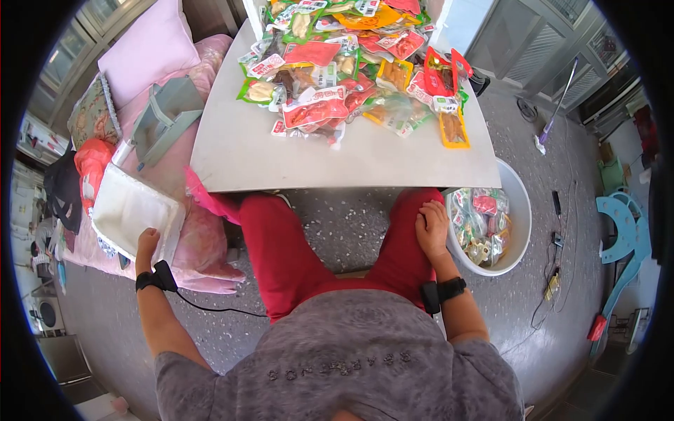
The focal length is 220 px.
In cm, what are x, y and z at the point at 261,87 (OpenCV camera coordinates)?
(-17.4, -27.8, 40.5)

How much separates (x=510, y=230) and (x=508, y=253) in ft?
0.366

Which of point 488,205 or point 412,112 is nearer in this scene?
point 412,112

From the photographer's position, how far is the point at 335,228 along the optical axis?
88.2cm

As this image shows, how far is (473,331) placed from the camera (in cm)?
30.2

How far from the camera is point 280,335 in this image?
0.241 metres

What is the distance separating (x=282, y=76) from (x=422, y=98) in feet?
1.079

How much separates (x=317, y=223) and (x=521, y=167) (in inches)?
48.55

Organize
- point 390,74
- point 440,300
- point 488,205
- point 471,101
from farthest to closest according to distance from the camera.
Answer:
point 488,205
point 471,101
point 390,74
point 440,300

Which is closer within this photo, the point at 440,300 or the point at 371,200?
the point at 440,300

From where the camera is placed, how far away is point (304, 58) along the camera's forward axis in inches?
15.72

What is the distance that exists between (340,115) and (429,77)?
0.256m

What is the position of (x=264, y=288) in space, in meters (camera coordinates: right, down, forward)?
(-0.162, 0.170, 0.432)

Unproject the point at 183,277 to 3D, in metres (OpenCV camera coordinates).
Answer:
(-0.428, 0.182, 0.457)

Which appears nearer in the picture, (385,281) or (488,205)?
(385,281)

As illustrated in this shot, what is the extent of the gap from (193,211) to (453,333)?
0.706 metres

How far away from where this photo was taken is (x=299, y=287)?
16.89 inches

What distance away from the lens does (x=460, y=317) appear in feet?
1.057

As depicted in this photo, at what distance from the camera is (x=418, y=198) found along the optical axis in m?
0.464

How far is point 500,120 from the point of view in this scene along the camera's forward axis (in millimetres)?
977

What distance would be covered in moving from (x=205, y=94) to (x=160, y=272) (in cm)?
57.3

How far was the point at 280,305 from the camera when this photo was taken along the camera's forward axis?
1.371ft

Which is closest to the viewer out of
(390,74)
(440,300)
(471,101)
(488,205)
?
(440,300)
